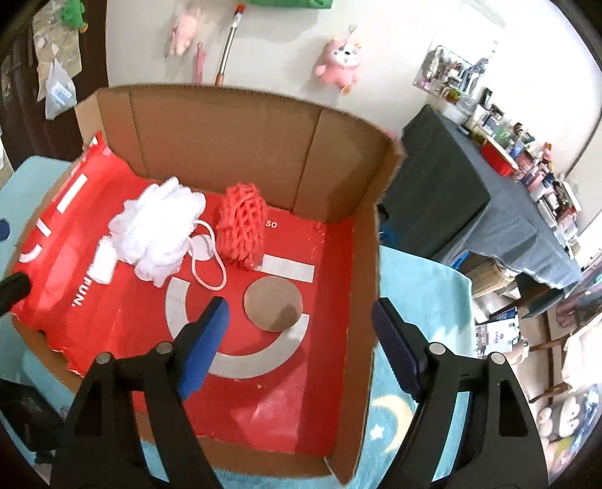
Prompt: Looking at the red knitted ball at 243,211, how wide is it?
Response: 0.043 m.

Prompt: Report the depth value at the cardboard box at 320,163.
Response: 0.216 m.

